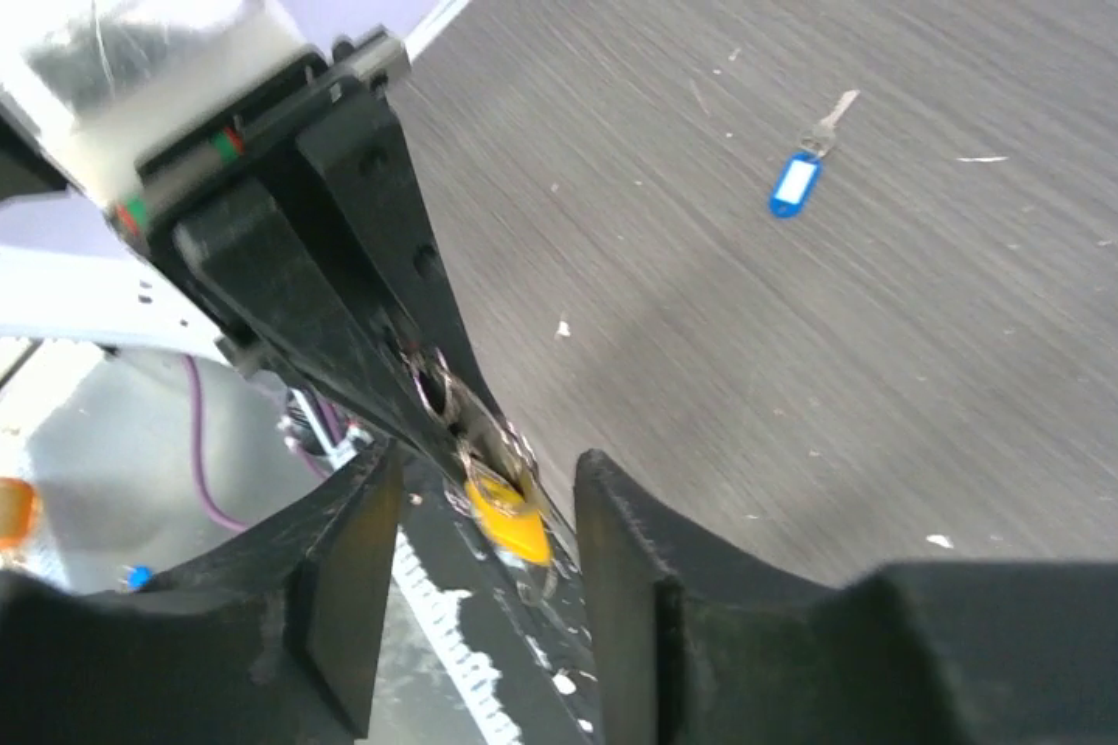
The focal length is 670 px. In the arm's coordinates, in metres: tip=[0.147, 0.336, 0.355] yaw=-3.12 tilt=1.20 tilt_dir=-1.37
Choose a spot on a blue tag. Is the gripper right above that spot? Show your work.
Blue tag: at (800, 171)
Going straight down, the gripper lands at: (706, 538)
Gap right in the picture ~ 0.087 m
Gap up in the picture ~ 0.245 m
Picture right, in the arm's axes = (cos(yaw), sin(yaw)) = (cos(-3.12), sin(-3.12)) = (-1.000, -0.022)
Picture up, in the arm's axes = (-sin(yaw), cos(yaw)) = (0.022, -1.000)
Move = gap right * picture right + gap up * picture up = 0.087 * (-1.000, -0.022) + 0.245 * (0.022, -1.000) = (-0.082, -0.247) m
Goal = tip + move = (0.147, 0.336) + (-0.082, -0.247) = (0.065, 0.089) m
Distance to move = sqrt((-0.082)**2 + (-0.247)**2) = 0.260 m
Lined up (within 0.02 m)? 0.260 >= 0.02, so no
